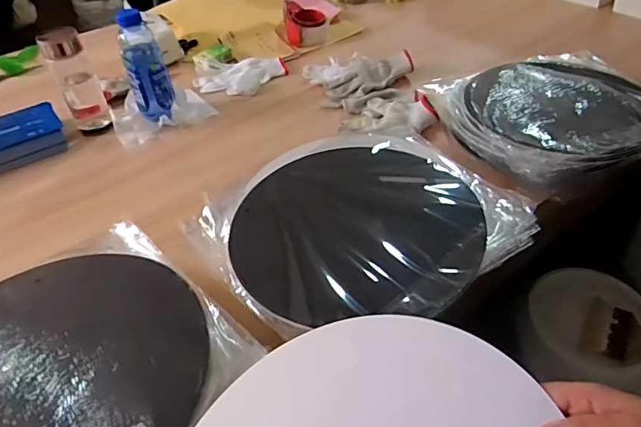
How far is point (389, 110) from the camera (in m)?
0.89
